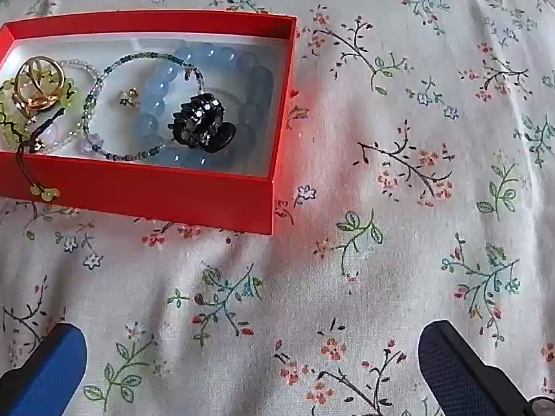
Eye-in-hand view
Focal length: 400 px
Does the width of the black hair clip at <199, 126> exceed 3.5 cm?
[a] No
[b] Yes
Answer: [a] No
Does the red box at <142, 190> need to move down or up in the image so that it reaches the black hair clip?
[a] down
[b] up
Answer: [b] up
